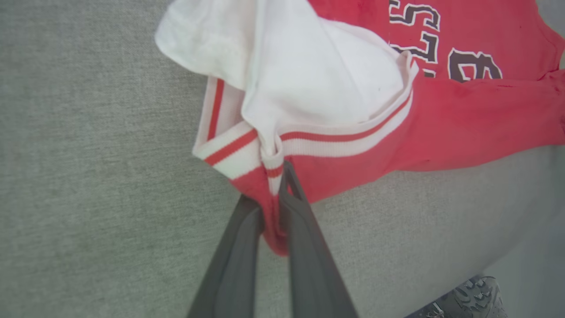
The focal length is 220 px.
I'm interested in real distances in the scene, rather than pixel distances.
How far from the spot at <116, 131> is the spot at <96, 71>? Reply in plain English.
Looks like 1.3 inches.
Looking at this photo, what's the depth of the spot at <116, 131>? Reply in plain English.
Maybe 4.4 inches.
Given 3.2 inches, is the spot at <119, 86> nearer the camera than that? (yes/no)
No
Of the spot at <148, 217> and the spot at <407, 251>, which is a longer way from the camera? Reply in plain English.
That would be the spot at <407, 251>.
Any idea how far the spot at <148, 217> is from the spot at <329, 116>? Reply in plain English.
The distance is about 4.2 inches.
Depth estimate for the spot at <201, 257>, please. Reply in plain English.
4.8 inches or so.
